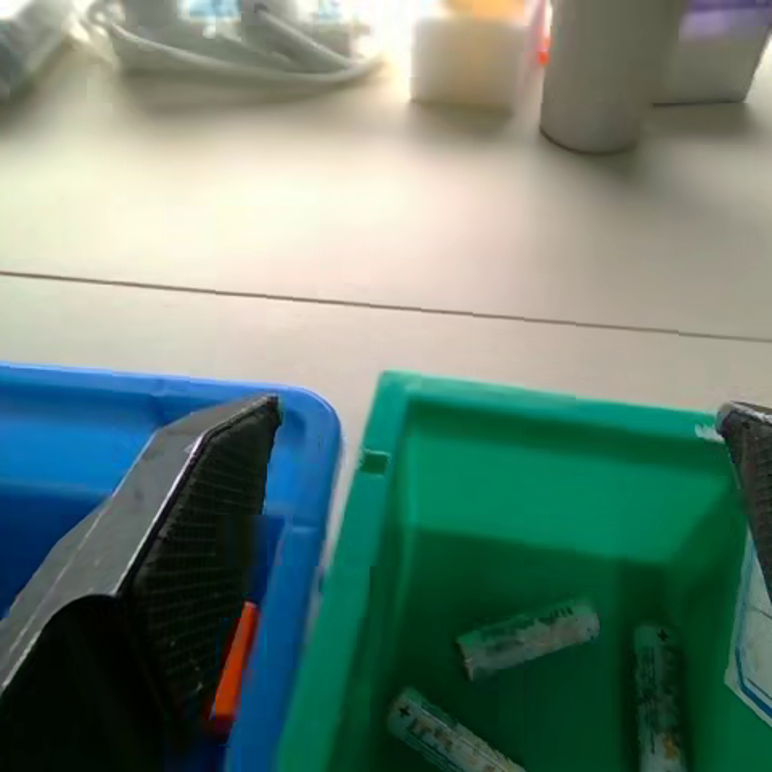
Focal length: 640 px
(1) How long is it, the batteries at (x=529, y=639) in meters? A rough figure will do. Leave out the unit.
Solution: 0.05
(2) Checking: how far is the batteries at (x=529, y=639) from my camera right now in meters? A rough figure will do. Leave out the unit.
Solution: 0.21
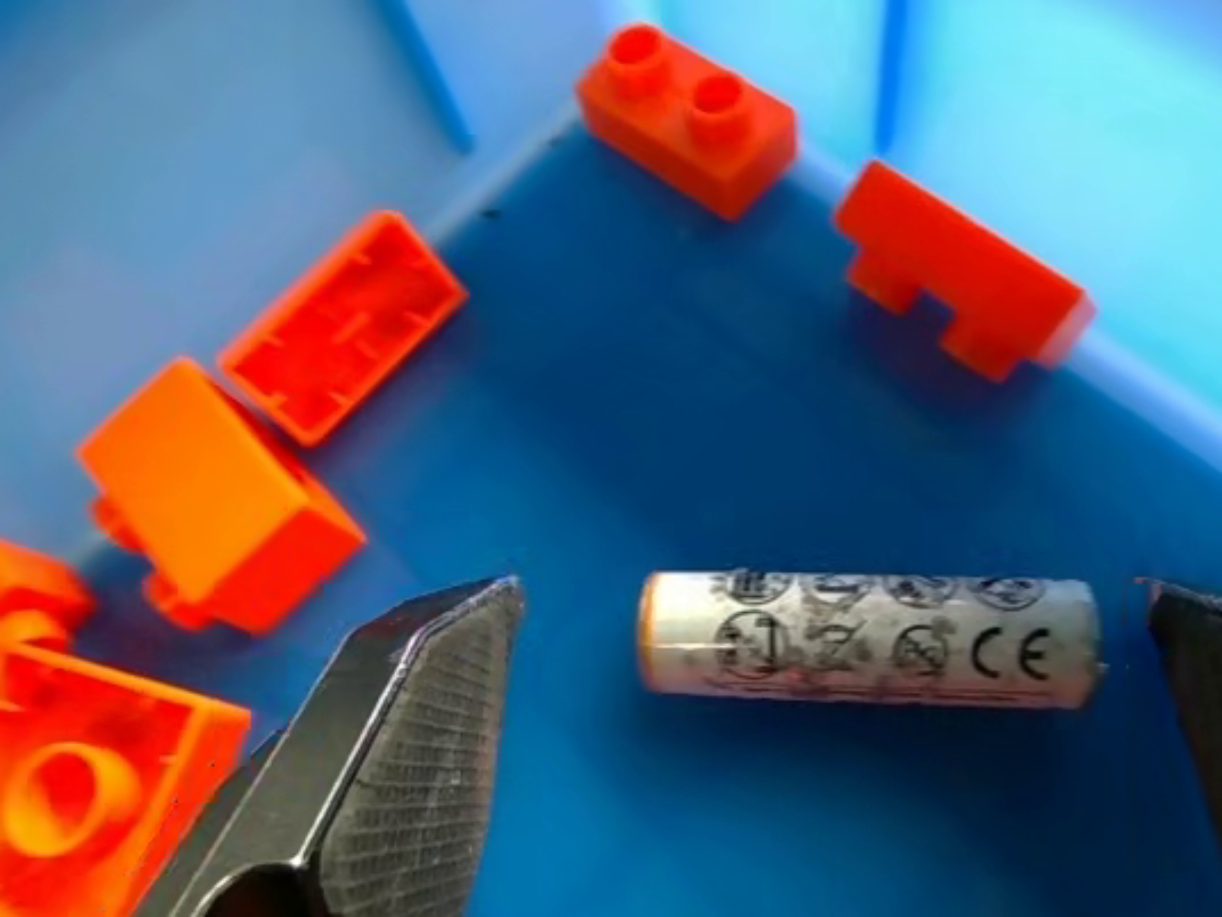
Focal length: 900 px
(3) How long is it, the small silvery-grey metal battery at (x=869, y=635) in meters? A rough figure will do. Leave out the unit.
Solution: 0.05
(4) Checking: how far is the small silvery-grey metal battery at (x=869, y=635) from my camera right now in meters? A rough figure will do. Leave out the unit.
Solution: 0.10
